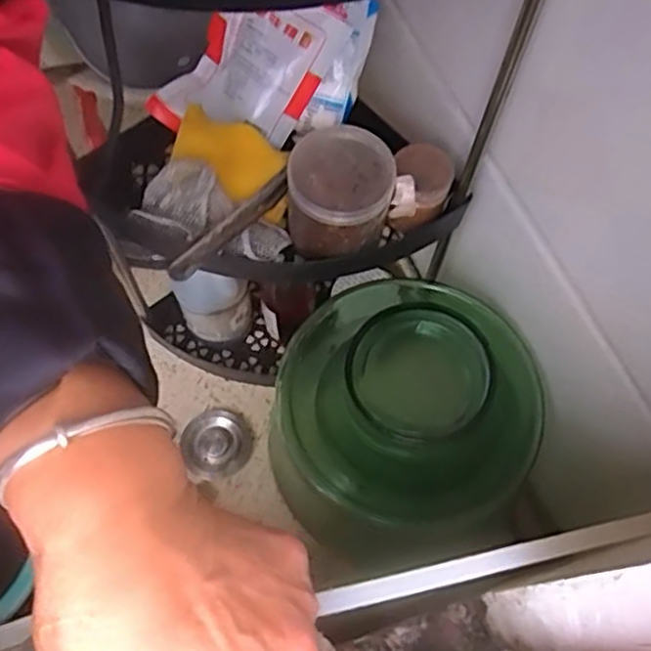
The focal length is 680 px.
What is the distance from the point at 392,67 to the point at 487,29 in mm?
147

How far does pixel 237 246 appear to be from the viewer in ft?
1.845

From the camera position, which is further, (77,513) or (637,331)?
(637,331)

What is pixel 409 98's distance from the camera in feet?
2.145

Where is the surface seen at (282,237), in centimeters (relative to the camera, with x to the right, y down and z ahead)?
(-3.7, -7.7, 59.3)

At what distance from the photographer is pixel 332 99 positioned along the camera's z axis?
604 millimetres

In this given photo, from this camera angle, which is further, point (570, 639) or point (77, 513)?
point (570, 639)

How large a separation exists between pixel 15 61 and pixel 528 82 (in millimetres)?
353

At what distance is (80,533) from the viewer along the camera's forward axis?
20.1 centimetres

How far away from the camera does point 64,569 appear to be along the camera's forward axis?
199 millimetres

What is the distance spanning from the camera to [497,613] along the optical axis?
1.181ft

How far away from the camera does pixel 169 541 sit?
8.34 inches

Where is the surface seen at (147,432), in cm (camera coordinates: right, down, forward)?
(-5.8, 3.5, 22.3)

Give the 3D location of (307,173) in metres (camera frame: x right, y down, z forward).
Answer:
(-0.014, -0.116, 0.520)

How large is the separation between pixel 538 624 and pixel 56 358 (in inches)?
9.05

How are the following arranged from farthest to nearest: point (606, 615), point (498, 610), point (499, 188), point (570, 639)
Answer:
point (499, 188) → point (498, 610) → point (570, 639) → point (606, 615)

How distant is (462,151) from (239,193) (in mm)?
195

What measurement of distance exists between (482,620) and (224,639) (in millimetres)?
224

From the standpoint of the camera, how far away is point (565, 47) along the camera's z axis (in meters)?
0.423

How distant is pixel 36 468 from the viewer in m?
0.204

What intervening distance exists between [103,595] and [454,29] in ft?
1.704

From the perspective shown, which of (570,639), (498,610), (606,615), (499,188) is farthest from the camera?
(499,188)

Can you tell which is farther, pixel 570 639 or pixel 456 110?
pixel 456 110
